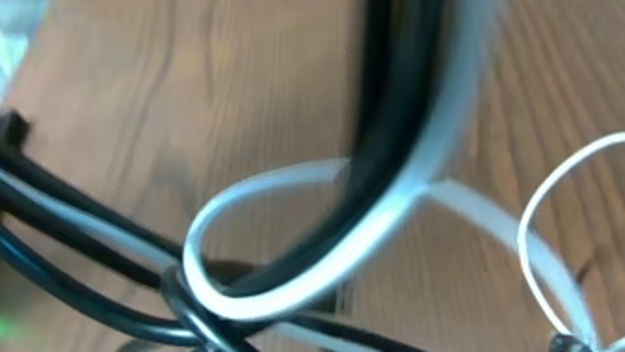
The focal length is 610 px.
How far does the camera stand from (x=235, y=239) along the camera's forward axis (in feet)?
1.256

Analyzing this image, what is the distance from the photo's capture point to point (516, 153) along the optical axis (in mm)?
333

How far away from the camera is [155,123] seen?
0.515 metres

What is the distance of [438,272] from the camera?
30.4 cm

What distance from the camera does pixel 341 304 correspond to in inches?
12.48

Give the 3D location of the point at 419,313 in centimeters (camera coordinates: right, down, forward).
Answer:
(5.3, 6.8, 29.3)

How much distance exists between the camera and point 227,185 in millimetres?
422

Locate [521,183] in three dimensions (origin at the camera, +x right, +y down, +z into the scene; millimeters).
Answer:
(114, 4, 318)

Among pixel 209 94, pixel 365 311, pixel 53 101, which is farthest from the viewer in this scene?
pixel 53 101

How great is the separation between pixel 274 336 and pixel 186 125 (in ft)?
0.741

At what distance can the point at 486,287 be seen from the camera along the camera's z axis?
28.7 cm

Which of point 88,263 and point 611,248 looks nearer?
point 611,248

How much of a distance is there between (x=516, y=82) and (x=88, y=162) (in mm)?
349

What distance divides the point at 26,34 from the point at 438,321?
878 millimetres

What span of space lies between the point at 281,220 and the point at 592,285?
7.32 inches

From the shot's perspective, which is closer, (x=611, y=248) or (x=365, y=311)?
(x=611, y=248)

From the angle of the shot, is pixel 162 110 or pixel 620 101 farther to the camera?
pixel 162 110

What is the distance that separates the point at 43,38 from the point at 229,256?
0.505 m

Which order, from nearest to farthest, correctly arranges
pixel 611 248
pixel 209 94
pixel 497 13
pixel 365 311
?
pixel 611 248 → pixel 365 311 → pixel 497 13 → pixel 209 94

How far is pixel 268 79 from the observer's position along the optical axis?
0.489 m

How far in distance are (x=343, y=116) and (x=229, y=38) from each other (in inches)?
7.50

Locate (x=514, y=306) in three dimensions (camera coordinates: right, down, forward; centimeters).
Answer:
(9.5, 6.1, 27.4)

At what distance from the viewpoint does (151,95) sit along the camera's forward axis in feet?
1.801
